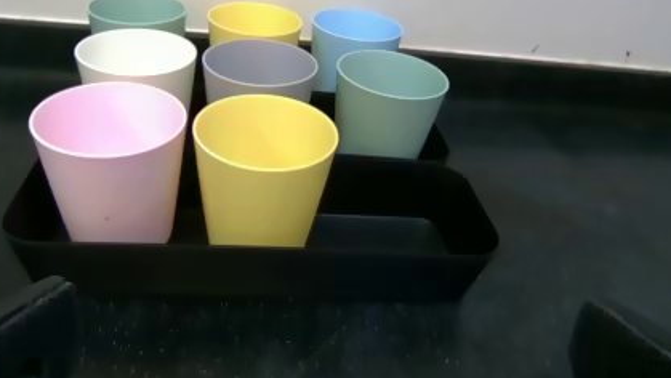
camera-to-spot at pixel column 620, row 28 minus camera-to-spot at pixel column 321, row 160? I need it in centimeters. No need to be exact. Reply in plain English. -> The spot at pixel column 620, row 28 sits deeper in the scene than the spot at pixel column 321, row 160, by 26 cm.
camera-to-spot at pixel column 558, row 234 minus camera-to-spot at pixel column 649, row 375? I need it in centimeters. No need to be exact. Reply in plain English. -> The spot at pixel column 558, row 234 sits deeper in the scene than the spot at pixel column 649, row 375, by 30 cm.
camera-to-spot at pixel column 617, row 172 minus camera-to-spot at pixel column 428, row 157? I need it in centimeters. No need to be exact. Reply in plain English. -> The spot at pixel column 617, row 172 sits deeper in the scene than the spot at pixel column 428, row 157, by 8 cm.
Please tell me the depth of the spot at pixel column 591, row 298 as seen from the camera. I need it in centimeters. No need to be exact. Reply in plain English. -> The spot at pixel column 591, row 298 appears at a camera distance of 33 cm.
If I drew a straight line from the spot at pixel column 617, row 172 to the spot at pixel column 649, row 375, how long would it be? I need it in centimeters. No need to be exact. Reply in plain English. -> The real-world distance between the spot at pixel column 617, row 172 and the spot at pixel column 649, row 375 is approximately 43 cm.
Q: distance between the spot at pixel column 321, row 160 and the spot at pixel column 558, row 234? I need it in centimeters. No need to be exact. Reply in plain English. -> In the real scene, the spot at pixel column 321, row 160 and the spot at pixel column 558, row 234 are separated by 21 cm, point to point.
